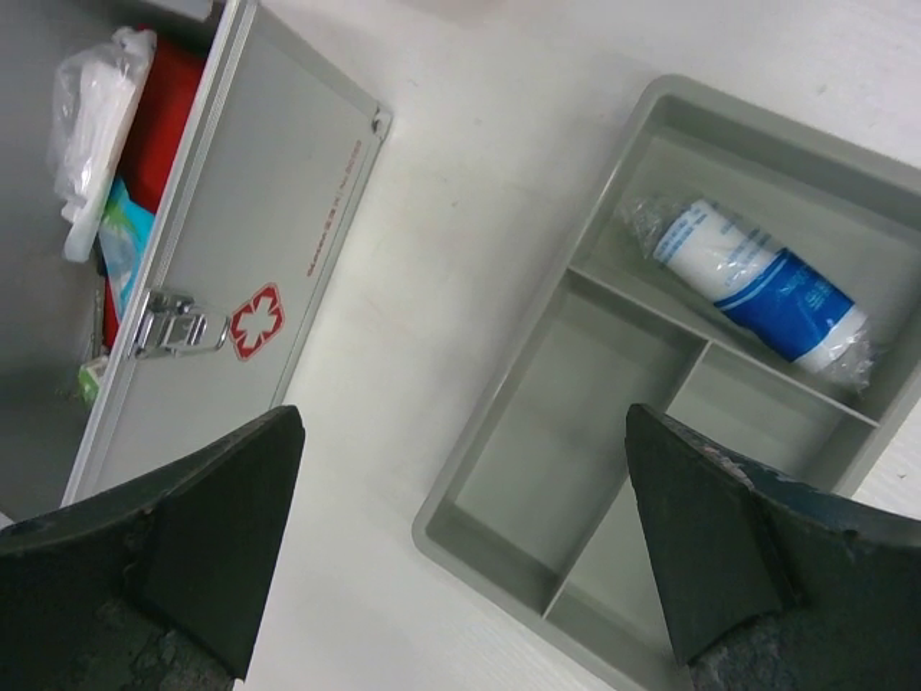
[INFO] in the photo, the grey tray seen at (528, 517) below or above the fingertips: below
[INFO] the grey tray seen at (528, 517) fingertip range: 15.0 cm
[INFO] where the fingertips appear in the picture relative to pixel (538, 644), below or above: above
